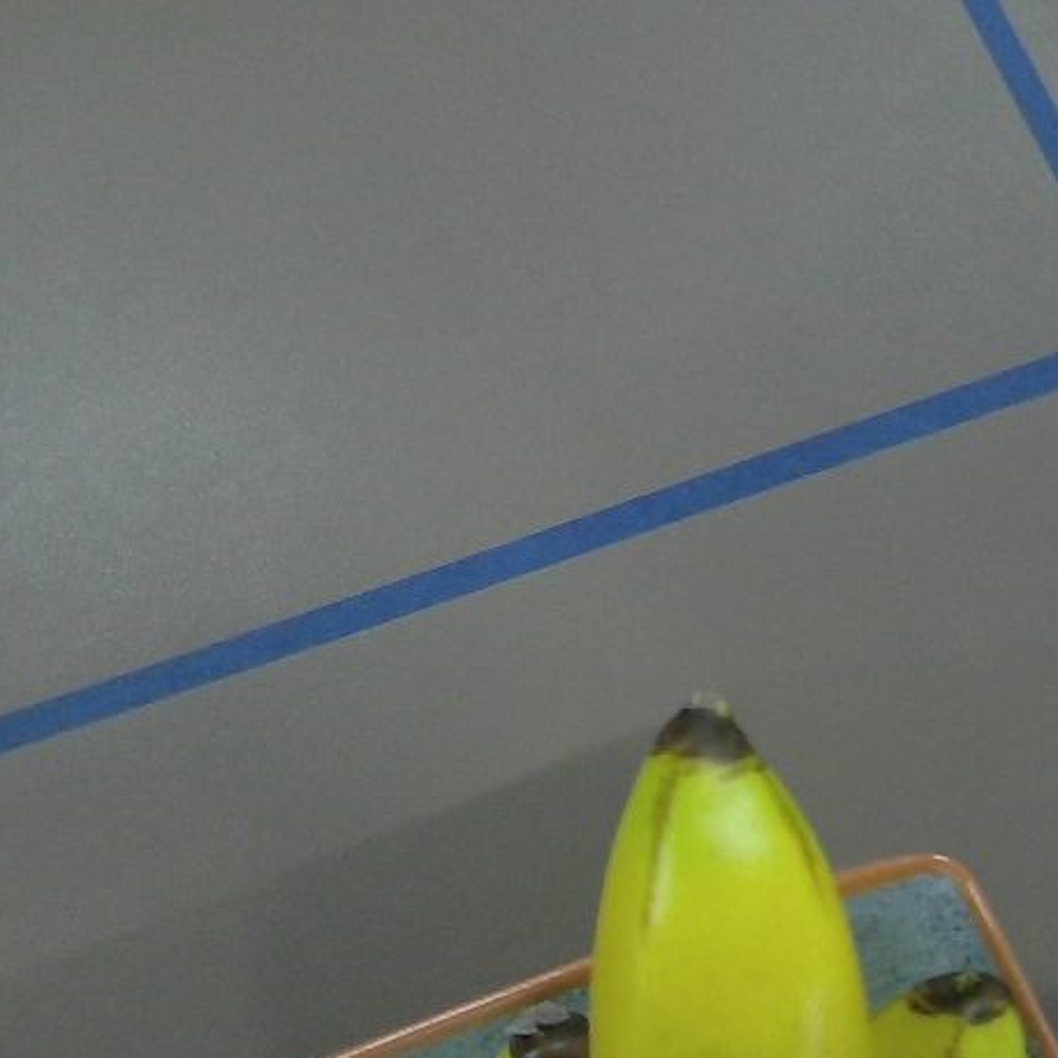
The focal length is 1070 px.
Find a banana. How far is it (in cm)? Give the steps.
Pixel: (725, 989)
Opposite edges: (600, 907), (841, 907)
Size in pixels = 841 − 600 = 241 px
Real size ≈ 3.5 cm
Depth = focal length × real size / size in pixels = 1070 × 3.5 / 241 = 15.5 cm
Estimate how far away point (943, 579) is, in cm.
28.3
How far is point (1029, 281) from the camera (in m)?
0.303
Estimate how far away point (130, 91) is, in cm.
35.0
